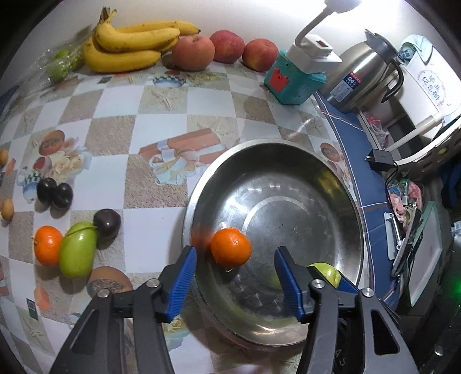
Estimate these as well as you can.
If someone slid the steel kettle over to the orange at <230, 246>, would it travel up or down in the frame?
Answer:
Down
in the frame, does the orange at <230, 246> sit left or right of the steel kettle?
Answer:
Left
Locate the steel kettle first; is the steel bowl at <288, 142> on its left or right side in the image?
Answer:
Left
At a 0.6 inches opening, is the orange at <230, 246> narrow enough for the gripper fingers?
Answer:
Nope
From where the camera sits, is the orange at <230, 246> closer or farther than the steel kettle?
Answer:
Closer
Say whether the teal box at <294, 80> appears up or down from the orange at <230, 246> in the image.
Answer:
Up
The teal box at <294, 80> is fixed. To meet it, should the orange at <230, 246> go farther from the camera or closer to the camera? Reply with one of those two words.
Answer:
Farther
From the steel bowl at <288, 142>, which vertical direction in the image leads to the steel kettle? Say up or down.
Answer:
Up
